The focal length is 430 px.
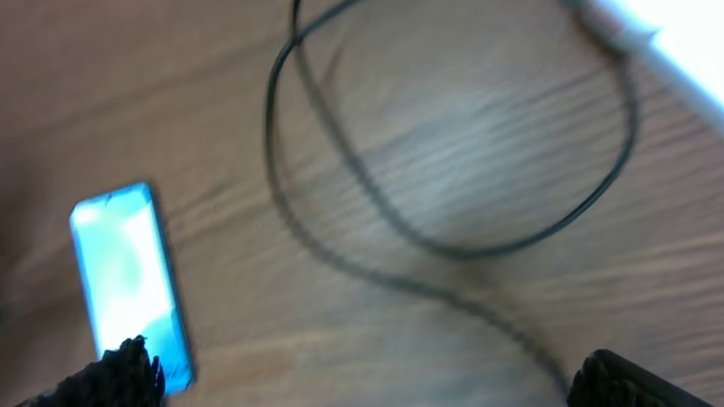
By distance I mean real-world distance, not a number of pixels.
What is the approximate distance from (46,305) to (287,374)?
0.704 feet

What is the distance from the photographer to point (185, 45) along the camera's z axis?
0.337 metres

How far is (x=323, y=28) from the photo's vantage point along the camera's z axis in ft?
1.022

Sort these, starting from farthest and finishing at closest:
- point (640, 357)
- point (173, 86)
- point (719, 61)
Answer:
point (173, 86)
point (640, 357)
point (719, 61)

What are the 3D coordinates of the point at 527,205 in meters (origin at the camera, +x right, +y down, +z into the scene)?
(0.108, 0.001, 0.276)

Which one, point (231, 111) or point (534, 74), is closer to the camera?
point (534, 74)

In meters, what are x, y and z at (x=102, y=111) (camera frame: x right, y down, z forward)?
(-0.208, -0.074, 0.352)

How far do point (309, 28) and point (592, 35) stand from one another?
7.54 inches

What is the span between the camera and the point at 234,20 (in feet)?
1.076

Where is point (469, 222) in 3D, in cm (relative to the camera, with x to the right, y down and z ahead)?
(7.2, 1.3, 28.4)

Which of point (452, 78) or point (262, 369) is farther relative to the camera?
point (262, 369)

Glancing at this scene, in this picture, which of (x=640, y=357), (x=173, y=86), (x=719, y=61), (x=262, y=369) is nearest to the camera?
(x=719, y=61)

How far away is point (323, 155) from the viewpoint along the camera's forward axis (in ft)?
1.011

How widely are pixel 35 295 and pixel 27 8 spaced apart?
240mm

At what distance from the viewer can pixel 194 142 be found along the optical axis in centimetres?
33.2

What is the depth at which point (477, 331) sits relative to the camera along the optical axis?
0.280m

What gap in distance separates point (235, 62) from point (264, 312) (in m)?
0.187

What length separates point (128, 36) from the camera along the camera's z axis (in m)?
0.349

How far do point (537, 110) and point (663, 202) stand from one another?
3.81 inches

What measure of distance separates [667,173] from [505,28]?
138 millimetres

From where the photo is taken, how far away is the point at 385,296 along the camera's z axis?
0.295m

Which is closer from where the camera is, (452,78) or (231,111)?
(452,78)

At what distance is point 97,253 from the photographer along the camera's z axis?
338mm
